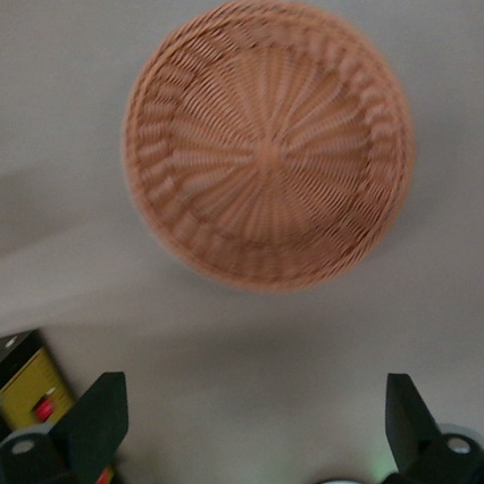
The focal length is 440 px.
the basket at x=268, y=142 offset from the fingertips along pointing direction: 34 cm.
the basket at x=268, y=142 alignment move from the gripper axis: Left: 1 cm, then up: 10 cm.
